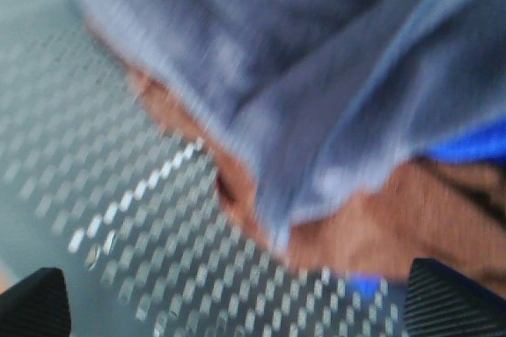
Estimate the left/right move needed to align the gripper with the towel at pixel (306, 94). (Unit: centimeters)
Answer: right by 2.7 cm
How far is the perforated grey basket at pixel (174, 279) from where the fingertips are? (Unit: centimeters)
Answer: 10.7 cm
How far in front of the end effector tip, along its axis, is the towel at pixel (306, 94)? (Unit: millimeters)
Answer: 57 mm
